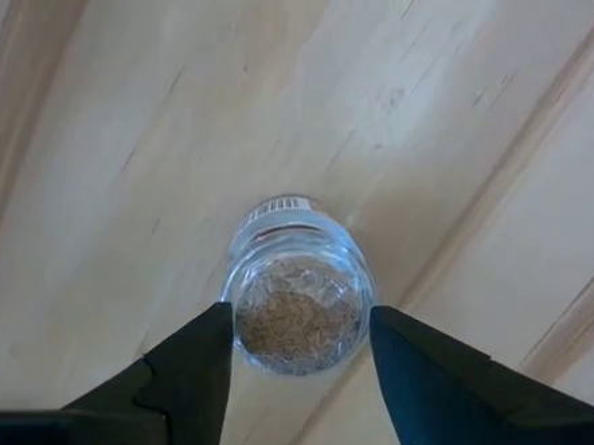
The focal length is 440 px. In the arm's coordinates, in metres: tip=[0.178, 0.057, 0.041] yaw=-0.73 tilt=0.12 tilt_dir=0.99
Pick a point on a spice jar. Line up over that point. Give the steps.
Spice jar: at (300, 291)
Spot straight below the gripper: (303, 321)
Error right in the picture ≈ -0.002 m
Error up in the picture ≈ 0.011 m
Picture right, in the arm's axes = (cos(yaw), sin(yaw)) = (cos(-0.73), sin(-0.73)) = (0.745, -0.667)
Picture up, in the arm's axes = (-sin(yaw), cos(yaw)) = (0.667, 0.745)
Move = error right × picture right + error up × picture up = -0.002 × (0.745, -0.667) + 0.011 × (0.667, 0.745) = (0.006, 0.010) m
Goal = tip + move = (0.178, 0.057) + (0.006, 0.010) = (0.184, 0.067) m
Distance to move = √(0.006² + 0.010²) = 0.012 m
Already lined up (within 0.02 m)? 0.012 < 0.02, so yes
